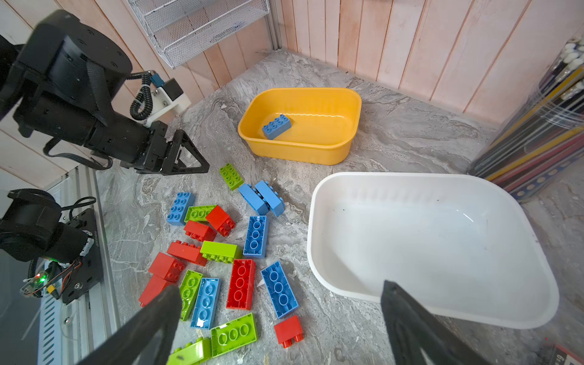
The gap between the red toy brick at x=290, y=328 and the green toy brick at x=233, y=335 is 3.2 cm.
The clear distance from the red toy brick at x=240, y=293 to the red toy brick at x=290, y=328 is 4.6 cm.
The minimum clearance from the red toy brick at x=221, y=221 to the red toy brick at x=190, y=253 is 3.9 cm.
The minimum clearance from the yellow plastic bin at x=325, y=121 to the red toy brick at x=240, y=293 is 19.1 cm.
